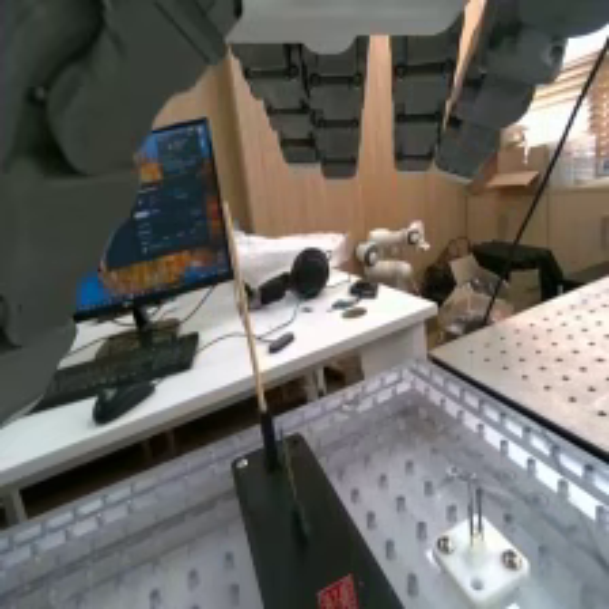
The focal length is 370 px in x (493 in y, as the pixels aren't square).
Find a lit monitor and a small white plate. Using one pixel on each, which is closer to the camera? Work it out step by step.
Lit monitor: at (156, 218), depth ≈ 95.5 cm
Small white plate: at (482, 564), depth ≈ 21.1 cm
Depths: 21.1 < 95.5
Answer: small white plate
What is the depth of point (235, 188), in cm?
260.7
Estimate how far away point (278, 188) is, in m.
2.536
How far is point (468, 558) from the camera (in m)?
0.215
